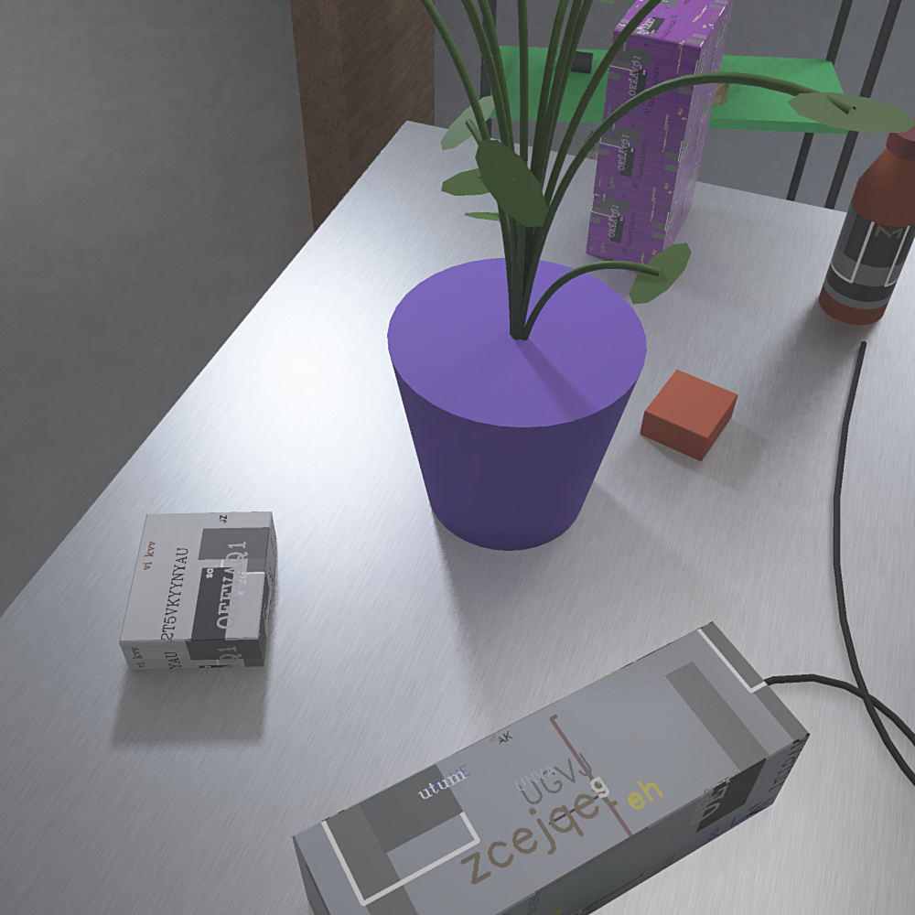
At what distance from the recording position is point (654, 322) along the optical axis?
766 millimetres

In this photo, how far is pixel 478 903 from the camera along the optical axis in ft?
1.339

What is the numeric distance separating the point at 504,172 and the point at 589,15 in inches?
98.05

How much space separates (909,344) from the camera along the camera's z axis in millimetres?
753

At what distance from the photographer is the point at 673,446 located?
2.214 feet

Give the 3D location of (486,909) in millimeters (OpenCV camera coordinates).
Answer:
(11, 177, 407)

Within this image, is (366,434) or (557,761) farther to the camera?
(366,434)

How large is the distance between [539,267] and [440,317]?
2.87 inches

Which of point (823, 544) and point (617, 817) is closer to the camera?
point (617, 817)

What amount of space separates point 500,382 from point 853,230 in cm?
33.8

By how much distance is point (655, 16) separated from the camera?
27.76 inches

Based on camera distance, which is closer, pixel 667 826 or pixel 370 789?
pixel 667 826

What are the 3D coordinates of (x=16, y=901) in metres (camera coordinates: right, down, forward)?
(-0.202, 0.204, 0.476)

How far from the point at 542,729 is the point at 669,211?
446mm

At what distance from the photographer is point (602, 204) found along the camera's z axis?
0.786 m

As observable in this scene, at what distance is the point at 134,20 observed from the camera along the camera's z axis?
2604 mm

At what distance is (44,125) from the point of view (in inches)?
88.63
